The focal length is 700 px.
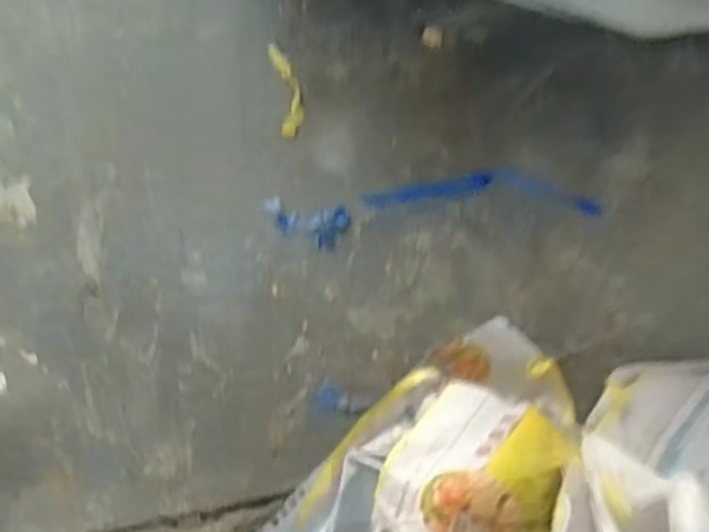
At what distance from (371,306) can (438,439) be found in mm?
272

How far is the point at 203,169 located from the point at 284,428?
1.400 ft

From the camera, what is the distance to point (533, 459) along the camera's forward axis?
73.5 cm

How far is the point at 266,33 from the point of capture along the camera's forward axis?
45.78 inches

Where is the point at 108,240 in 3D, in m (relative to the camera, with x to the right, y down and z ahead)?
(-0.366, -0.038, 1.014)

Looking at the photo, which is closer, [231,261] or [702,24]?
[702,24]

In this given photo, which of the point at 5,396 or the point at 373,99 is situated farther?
the point at 373,99

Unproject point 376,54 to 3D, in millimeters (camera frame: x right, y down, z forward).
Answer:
(37, -359, 1189)

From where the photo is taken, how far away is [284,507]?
92.1 cm

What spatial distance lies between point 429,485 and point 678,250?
0.600 m

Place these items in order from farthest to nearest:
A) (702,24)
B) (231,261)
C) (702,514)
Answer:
(231,261)
(702,24)
(702,514)

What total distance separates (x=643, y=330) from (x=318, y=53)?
2.146ft

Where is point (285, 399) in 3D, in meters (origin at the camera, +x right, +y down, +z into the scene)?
(-0.097, 0.186, 0.972)

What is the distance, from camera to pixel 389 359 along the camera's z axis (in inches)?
38.95

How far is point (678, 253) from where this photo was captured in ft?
3.589

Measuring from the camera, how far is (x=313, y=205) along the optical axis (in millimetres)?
1098

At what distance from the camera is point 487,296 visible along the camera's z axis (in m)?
1.038

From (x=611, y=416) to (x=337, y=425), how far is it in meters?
0.359

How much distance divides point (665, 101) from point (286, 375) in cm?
74.7

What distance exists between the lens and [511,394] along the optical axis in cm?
92.0

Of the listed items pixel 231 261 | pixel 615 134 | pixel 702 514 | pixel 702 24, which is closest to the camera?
pixel 702 514

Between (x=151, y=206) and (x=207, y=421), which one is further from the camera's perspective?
(x=151, y=206)

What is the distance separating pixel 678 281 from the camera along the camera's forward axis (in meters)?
1.072
